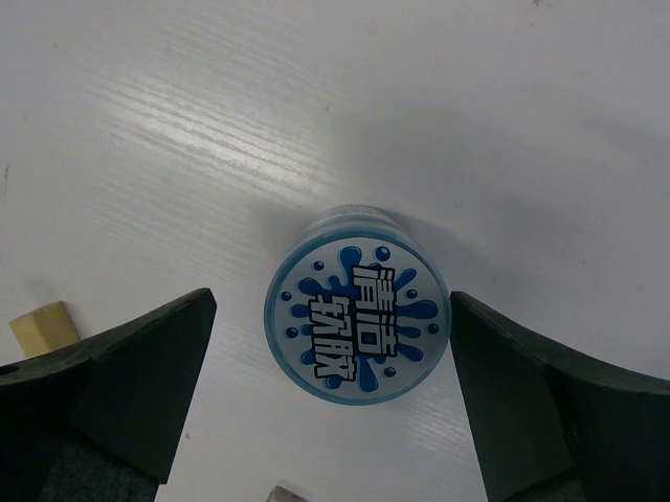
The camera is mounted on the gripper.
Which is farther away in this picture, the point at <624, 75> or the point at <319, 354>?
The point at <624, 75> is further away.
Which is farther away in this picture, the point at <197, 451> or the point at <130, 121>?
The point at <197, 451> is further away.
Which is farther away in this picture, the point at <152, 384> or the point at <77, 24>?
The point at <77, 24> is further away.
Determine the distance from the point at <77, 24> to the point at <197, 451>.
Estimated: 222mm.
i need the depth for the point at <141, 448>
Around 98mm.
